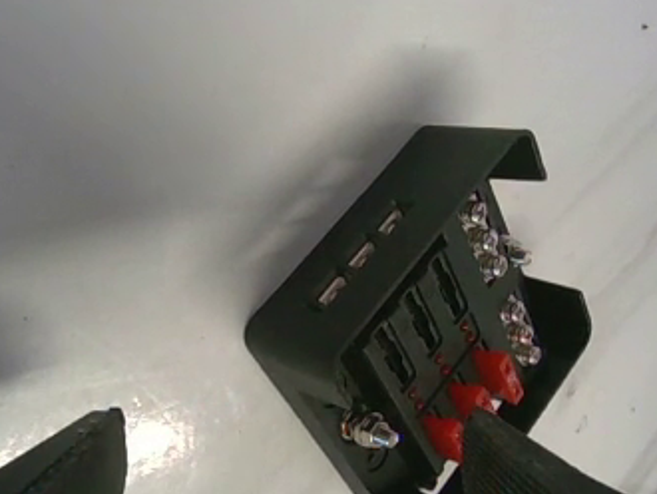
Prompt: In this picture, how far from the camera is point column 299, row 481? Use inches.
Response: 8.5 in

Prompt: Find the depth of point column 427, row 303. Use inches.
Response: 7.8 in

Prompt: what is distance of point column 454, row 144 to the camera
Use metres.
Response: 0.213 m

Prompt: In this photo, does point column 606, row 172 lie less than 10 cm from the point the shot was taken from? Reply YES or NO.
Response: NO

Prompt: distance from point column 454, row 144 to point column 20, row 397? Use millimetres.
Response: 126 mm

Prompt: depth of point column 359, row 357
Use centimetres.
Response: 18.8 cm

